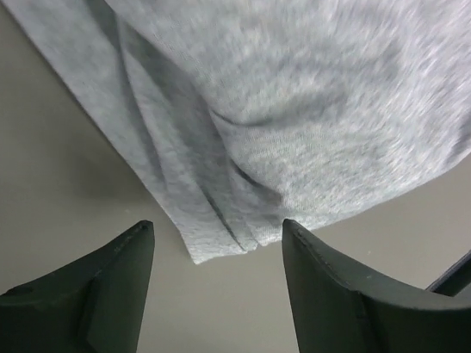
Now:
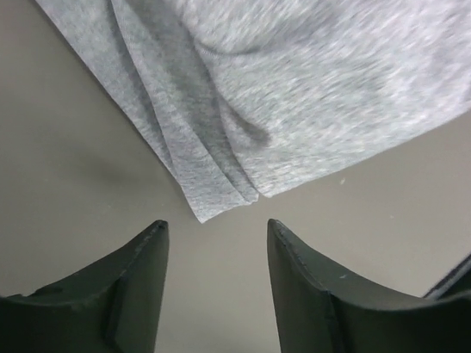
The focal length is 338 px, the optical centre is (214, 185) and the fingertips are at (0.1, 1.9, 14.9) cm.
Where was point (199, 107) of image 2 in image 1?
[205, 162]
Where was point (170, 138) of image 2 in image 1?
[175, 193]
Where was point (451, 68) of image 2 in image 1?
[440, 135]
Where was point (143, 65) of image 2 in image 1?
[154, 126]
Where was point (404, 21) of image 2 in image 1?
[404, 98]
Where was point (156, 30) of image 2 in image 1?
[167, 90]
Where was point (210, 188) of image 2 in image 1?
[210, 239]
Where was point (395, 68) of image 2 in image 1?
[396, 140]
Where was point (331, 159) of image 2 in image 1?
[332, 216]
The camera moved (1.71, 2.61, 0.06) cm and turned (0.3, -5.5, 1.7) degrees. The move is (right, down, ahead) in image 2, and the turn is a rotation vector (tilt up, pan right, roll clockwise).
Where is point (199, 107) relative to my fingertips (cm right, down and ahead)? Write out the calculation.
Match in image 1: (205, 162)
Lens distortion: small
Corrected for the turn = (205, 162) rotated by (-0.3, 5.5, -1.7) degrees = (237, 164)
Disparity in y = 164 - 107 = 57 px
Pixels from centre = 164 - 185 = -21 px
Depth = (focal length × move down - pixels from centre × move ahead) / disparity = (338 × 2.61 - (-21) × 0.06) / 57 = (882.18 - (-1.26)) / 57 = 883.44 / 57 = 15.5 cm
Right of the camera = (x - centre x) × depth / focal length = (199 - 214) × 15.5 / 338 = -0.7 cm
Down from the camera = (y - centre y) × depth / focal length = (107 - 185) × 15.5 / 338 = -3.6 cm
Offset = (right, down, depth) - fingertips = (-0.7, -3.6, 15.5) - (0.1, 1.9, 14.9) = (-0.8, -5.5, 0.6) cm
Between the fingers? no
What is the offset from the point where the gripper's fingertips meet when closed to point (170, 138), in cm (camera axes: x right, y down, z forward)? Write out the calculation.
Match in image 1: (175, 193)
Lens distortion: small
Corrected for the turn = (175, 193) rotated by (-0.3, 5.5, -1.7) degrees = (208, 195)
Disparity in y = 195 - 138 = 57 px
Pixels from centre = 195 - 185 = 10 px
Depth = (focal length × move down - pixels from centre × move ahead) / disparity = (338 × 2.61 - 10 × 0.06) / 57 = (882.18 - 0.6) / 57 = 881.58 / 57 = 15.5 cm
Right of the camera = (x - centre x) × depth / focal length = (170 - 214) × 15.5 / 338 = -2.0 cm
Down from the camera = (y - centre y) × depth / focal length = (138 - 185) × 15.5 / 338 = -2.2 cm
Offset = (right, down, depth) - fingertips = (-2.0, -2.2, 15.5) - (0.1, 1.9, 14.9) = (-2.1, -4.1, 0.6) cm
Between the fingers? no
